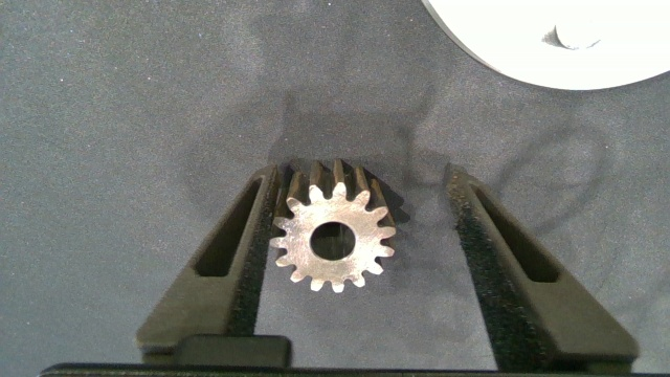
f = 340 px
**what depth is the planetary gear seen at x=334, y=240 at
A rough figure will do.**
5 inches from the camera.

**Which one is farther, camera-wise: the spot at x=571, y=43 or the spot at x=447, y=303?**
Looks like the spot at x=447, y=303.

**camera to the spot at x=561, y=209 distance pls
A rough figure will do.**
I'd say 6 inches.

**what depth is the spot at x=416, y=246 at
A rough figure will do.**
About 6 inches.

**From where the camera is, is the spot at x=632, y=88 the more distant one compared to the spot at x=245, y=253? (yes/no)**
yes

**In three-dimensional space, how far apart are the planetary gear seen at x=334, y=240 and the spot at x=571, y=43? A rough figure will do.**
4 inches or so.

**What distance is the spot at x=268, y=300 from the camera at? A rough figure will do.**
Looks like 6 inches.

